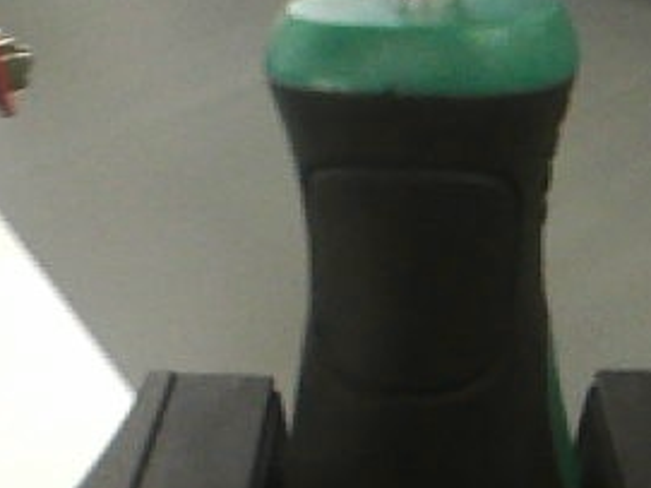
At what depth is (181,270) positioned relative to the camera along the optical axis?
2222 mm

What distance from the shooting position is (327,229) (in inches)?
3.93

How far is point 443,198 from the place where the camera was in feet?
0.310

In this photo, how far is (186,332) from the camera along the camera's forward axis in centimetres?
206.0

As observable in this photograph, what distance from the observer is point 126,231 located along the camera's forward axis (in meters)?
2.366

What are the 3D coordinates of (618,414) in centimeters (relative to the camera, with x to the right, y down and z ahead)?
(2.5, 1.5, 10.3)

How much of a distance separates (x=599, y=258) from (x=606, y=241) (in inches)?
2.00

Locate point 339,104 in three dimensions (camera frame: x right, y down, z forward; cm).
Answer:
(0.1, -1.1, 9.3)

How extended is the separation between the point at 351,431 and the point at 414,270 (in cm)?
1.5

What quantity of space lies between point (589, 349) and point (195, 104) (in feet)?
4.264

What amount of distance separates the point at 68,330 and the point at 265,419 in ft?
2.531

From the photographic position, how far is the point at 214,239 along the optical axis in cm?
229.4

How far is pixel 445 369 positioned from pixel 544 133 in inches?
0.83

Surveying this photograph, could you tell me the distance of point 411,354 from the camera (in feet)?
0.322

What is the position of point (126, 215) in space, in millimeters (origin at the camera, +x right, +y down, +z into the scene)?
(-396, -60, 2427)

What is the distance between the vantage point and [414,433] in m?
0.100

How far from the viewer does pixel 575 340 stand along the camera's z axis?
1.841m
